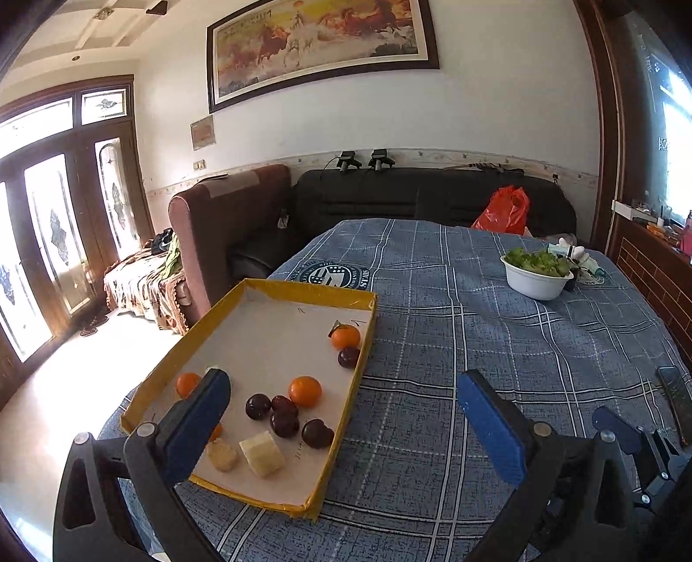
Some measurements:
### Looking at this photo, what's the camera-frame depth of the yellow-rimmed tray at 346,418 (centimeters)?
22.9

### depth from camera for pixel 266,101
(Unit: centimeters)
173.1

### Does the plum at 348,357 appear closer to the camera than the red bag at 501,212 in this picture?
yes

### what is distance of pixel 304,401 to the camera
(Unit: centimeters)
25.8

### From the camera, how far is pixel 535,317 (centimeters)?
35.8

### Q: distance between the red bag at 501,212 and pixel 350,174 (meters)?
0.981

